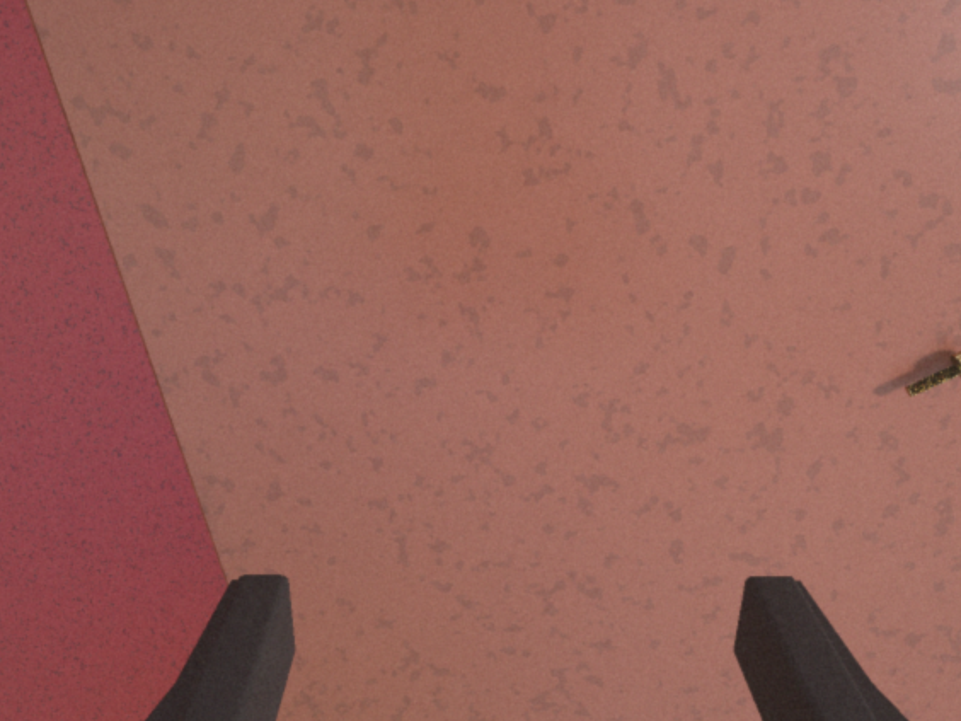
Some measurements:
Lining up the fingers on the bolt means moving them 14.4 cm right and 0.7 cm up.
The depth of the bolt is 24.0 cm.
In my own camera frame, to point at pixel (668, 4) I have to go up.
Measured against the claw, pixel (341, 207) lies left.
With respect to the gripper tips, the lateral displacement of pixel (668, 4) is 4.7 cm right.
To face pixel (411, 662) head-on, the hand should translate 3.2 cm left and 11.7 cm down.
